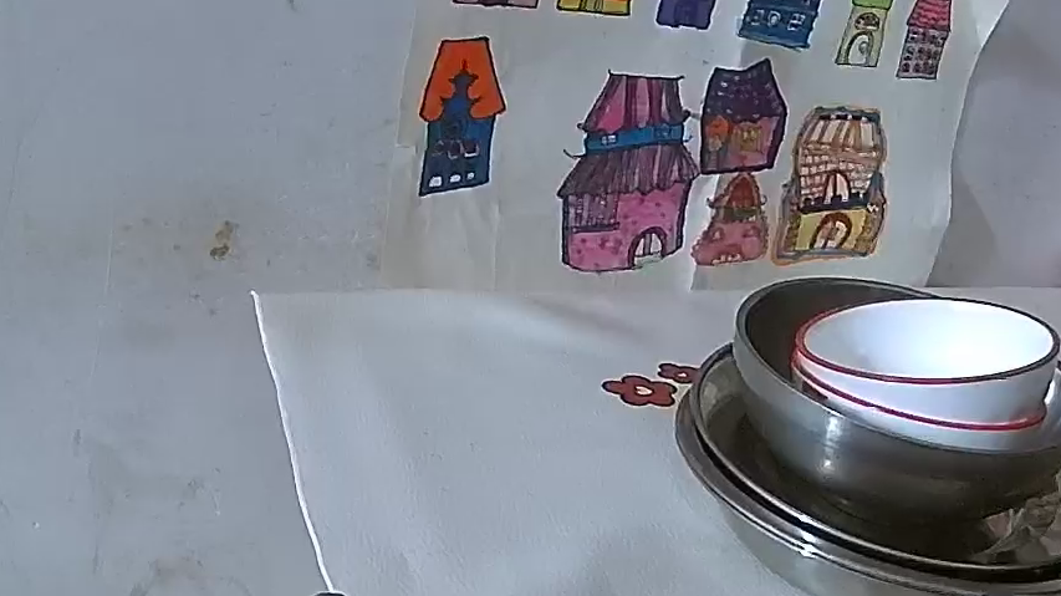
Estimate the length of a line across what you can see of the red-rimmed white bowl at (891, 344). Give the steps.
Real size ~ 8.2 cm
Opposite edges: (793, 358), (1051, 381)
Size in pixels = sqrt((1051 - 793)**2 + (381 - 358)**2) = 259 px
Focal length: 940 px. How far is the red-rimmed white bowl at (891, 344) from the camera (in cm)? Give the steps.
Depth = focal length * real size / size in pixels = 940 * 8.2 / 259 = 29.8 cm
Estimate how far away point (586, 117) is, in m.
0.478
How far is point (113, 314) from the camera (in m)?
0.402
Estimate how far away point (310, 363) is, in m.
0.373
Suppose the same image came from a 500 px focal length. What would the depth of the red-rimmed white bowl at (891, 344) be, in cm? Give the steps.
Depth = focal length * real size / size in pixels = 500 * 8.2 / 259 = 15.8 cm
